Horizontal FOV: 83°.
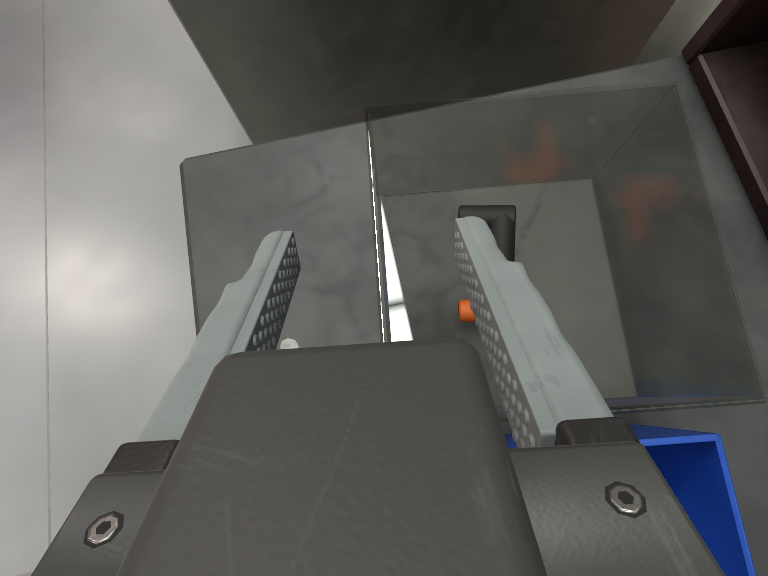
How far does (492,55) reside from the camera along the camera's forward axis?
2.575ft

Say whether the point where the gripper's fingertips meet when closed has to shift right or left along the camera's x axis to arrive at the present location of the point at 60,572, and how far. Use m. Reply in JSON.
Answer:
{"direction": "left", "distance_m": 0.036}

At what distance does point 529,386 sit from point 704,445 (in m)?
0.184

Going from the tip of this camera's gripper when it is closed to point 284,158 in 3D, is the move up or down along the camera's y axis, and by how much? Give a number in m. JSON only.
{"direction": "up", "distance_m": 0.082}

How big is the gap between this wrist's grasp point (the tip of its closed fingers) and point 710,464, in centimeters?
19.2

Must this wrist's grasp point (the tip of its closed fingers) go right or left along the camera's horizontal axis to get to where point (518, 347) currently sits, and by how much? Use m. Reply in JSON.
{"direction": "right", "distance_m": 0.033}

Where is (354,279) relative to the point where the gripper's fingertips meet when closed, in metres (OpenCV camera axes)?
(-0.018, 0.011, 0.137)

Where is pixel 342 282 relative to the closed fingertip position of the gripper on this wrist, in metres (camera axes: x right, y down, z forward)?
(-0.026, 0.013, 0.137)

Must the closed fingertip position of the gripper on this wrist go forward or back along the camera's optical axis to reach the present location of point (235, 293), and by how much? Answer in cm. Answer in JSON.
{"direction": "back", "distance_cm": 4.2}

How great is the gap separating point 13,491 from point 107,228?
0.715 metres

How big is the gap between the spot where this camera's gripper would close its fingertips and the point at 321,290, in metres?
0.144

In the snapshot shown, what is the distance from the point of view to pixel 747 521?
0.259 m

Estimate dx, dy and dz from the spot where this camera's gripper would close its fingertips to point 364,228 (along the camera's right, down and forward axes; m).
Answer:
(-0.011, -0.026, 0.147)

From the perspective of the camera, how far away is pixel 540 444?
0.079m

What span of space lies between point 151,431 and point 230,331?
31mm

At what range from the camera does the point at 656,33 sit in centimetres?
105.5

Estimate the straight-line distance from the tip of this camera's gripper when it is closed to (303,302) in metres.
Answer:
0.147

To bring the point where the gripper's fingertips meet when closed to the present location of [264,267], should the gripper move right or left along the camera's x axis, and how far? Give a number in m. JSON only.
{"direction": "left", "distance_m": 0.035}

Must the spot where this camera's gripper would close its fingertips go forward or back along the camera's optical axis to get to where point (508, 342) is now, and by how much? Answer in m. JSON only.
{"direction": "back", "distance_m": 0.069}

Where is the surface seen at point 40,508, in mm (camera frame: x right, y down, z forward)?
(-852, 547, 1077)
